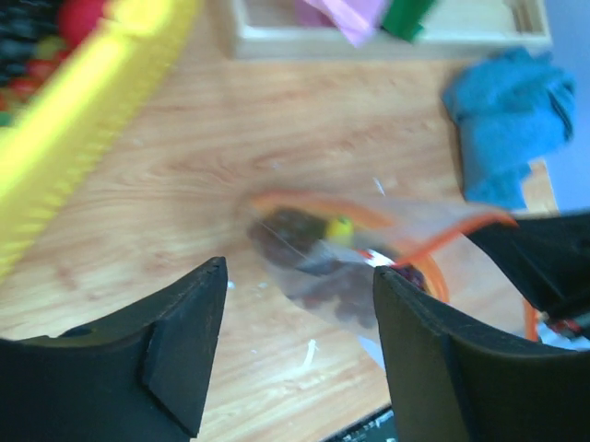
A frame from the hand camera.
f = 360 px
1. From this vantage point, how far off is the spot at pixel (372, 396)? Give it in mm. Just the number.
484
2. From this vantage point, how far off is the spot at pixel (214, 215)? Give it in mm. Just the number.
427
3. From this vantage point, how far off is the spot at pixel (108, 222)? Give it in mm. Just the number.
384
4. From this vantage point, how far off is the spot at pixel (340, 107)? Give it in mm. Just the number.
506
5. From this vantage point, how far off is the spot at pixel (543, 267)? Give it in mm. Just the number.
238
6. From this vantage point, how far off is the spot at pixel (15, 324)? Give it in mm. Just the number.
345
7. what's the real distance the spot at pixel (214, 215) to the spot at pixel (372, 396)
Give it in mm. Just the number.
320
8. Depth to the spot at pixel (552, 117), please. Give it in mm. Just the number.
562
